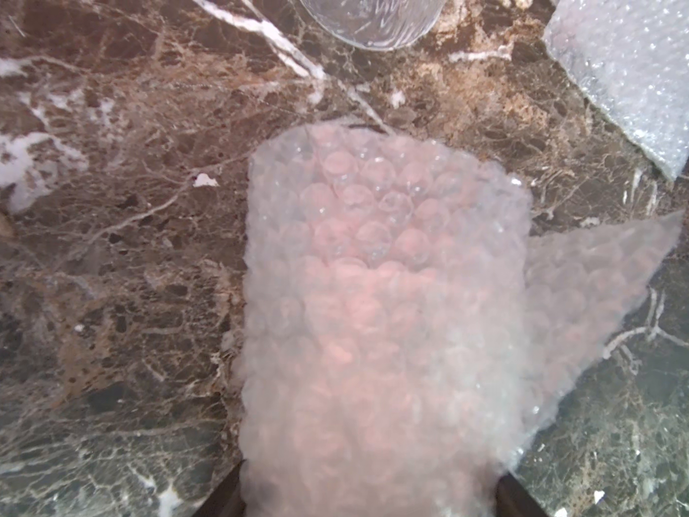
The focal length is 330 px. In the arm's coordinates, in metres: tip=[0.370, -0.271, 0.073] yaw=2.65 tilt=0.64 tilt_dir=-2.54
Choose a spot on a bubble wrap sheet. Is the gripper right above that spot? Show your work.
Bubble wrap sheet: pixel (647, 54)
Spot straight below the gripper: (324, 419)
Gap right in the picture ≈ 0.202 m
Gap up in the picture ≈ 0.200 m
Picture right, in the arm's axes = (cos(yaw), sin(yaw)) = (cos(2.65), sin(2.65)) = (-0.882, 0.472)
Picture up, in the arm's axes = (-sin(yaw), cos(yaw)) = (-0.472, -0.882)
Move = gap right · picture right + gap up · picture up = 0.202 · (-0.882, 0.472) + 0.200 · (-0.472, -0.882) = (-0.273, -0.081) m
Target = tip + move = (0.370, -0.271) + (-0.273, -0.081) = (0.097, -0.352) m
Length of the move = √((-0.273)² + (-0.081)²) = 0.285 m
Lined up (within 0.02 m)? 0.285 ≥ 0.02, so no
